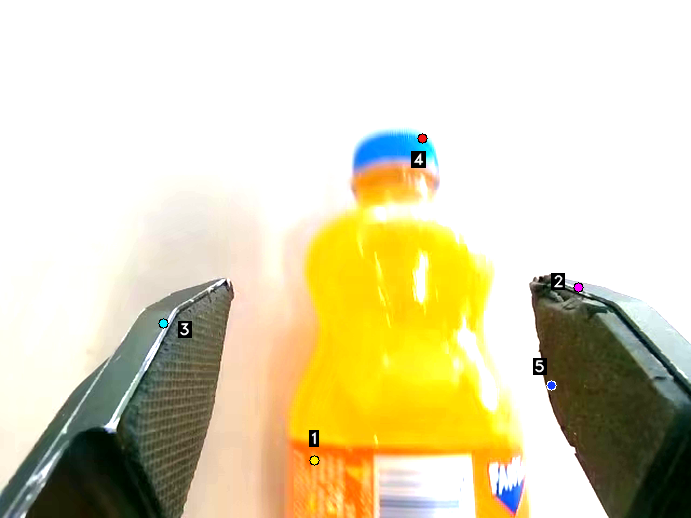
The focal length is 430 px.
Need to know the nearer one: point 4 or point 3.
point 3
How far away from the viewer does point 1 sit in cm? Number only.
10.1
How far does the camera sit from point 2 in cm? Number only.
8.5
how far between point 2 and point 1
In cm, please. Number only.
7.0
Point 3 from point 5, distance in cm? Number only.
7.8
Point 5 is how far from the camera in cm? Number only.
8.9
